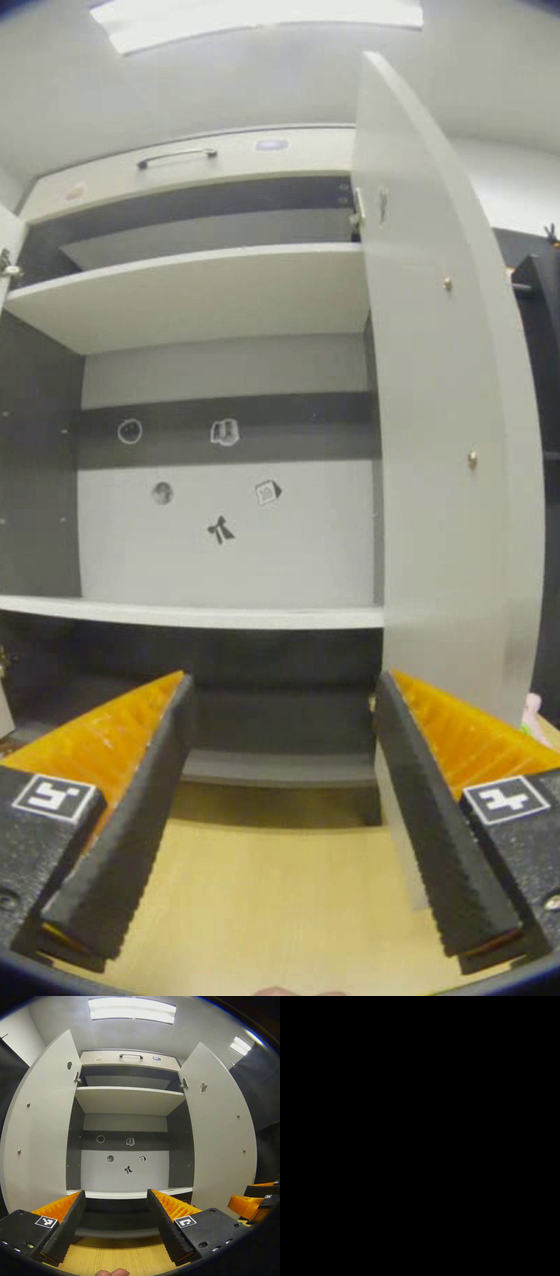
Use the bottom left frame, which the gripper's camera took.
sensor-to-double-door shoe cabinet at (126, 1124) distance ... 62.4 cm
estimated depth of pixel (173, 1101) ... 49.3 cm
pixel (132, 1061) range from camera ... 41.2 cm
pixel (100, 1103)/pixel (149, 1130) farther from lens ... pixel (149, 1130)
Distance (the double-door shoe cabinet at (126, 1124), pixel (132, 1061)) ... 34.5 cm
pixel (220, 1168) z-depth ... 25.6 cm
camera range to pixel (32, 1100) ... 15.7 cm
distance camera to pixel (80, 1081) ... 39.8 cm
